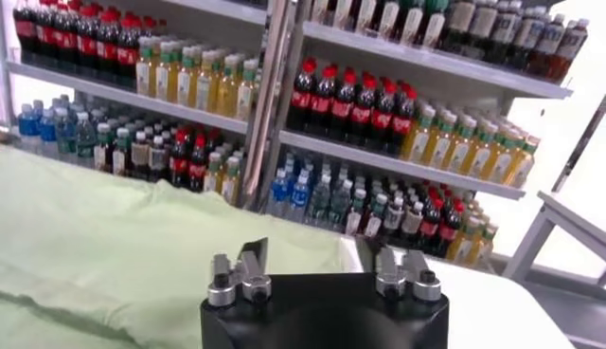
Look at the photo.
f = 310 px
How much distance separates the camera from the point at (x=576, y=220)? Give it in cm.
79.6cm
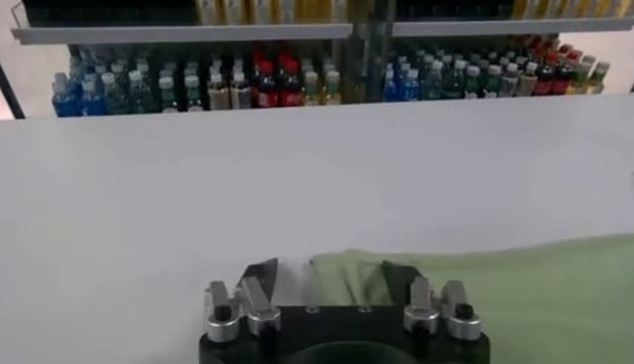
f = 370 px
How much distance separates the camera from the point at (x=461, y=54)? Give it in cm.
132.9cm
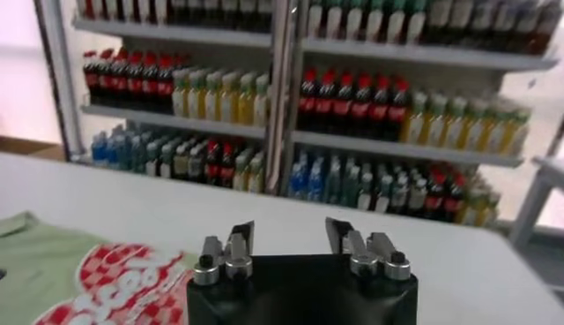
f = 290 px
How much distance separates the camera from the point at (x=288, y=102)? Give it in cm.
113.8cm
